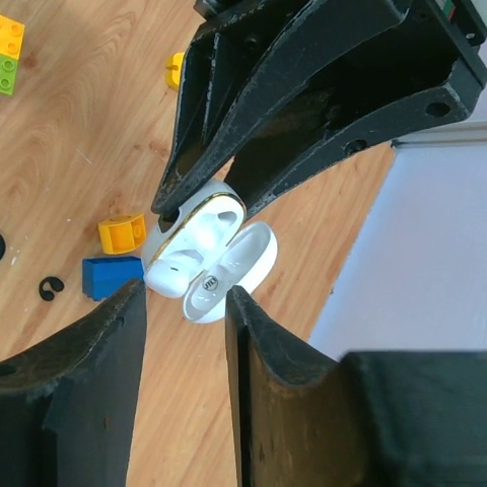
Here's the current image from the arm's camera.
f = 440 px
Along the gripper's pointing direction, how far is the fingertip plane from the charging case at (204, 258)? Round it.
3 centimetres

